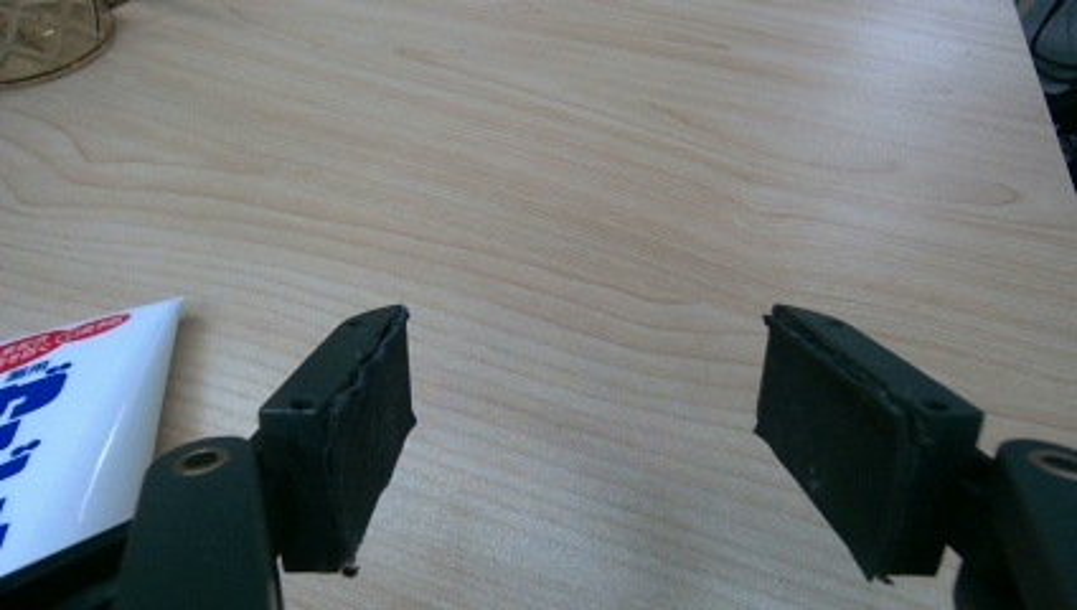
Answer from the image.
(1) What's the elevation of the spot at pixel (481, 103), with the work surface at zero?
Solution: Its height is 0.0 centimetres.
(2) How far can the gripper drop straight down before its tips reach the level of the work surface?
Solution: I'd estimate 4.3 centimetres.
